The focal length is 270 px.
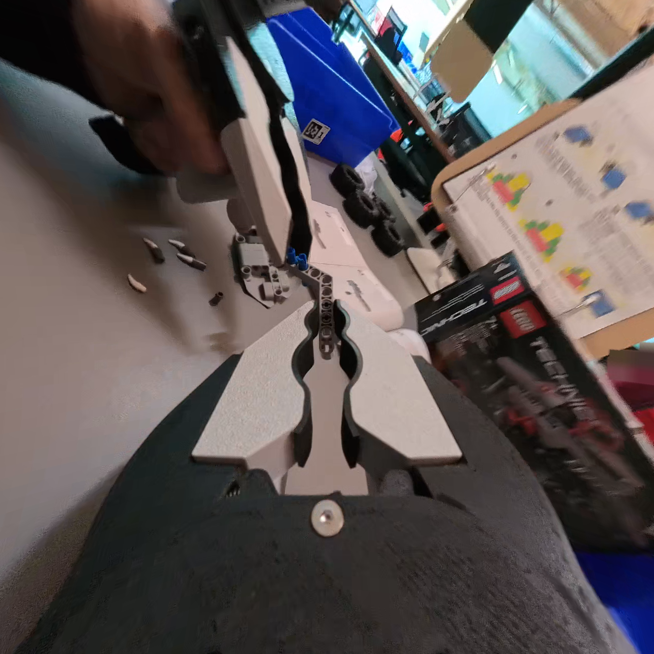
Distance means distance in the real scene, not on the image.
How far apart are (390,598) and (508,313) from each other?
0.31 metres

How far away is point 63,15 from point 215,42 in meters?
0.10

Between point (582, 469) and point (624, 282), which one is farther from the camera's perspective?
point (624, 282)

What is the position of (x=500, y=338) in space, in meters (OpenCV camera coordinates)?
(0.189, 0.012, 0.299)

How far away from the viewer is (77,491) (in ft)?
0.37

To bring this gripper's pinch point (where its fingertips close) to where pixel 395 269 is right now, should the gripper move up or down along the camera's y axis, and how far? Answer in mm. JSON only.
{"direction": "up", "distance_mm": 78}

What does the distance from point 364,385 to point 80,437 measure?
129mm

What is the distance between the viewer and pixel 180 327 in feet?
0.56

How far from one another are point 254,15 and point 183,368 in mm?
206

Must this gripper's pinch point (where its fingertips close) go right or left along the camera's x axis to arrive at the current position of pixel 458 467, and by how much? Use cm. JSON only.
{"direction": "right", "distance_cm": 3.0}

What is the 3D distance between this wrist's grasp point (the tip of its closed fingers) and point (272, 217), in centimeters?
5.1

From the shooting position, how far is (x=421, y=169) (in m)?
2.06

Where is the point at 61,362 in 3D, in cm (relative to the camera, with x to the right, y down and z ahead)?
(-12.4, 1.7, 12.8)

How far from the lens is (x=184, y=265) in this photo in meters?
0.19

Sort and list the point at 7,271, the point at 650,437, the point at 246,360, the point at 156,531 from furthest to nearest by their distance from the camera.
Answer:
1. the point at 650,437
2. the point at 7,271
3. the point at 246,360
4. the point at 156,531

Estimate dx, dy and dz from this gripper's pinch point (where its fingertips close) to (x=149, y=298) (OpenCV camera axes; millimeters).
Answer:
(-109, -3, 15)

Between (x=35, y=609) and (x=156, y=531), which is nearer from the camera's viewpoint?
(x=156, y=531)

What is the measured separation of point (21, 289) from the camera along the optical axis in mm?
131

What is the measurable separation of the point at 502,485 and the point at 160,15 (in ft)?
0.74

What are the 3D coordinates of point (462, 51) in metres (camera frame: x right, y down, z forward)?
(0.725, -1.476, 1.472)

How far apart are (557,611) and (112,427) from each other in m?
0.16

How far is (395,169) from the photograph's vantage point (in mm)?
2125

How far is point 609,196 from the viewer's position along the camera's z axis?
36.3cm

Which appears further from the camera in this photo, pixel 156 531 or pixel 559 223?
pixel 559 223

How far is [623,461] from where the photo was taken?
0.831 ft

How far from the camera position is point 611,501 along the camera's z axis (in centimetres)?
26.4

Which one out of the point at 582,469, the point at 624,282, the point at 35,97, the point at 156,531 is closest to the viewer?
the point at 156,531
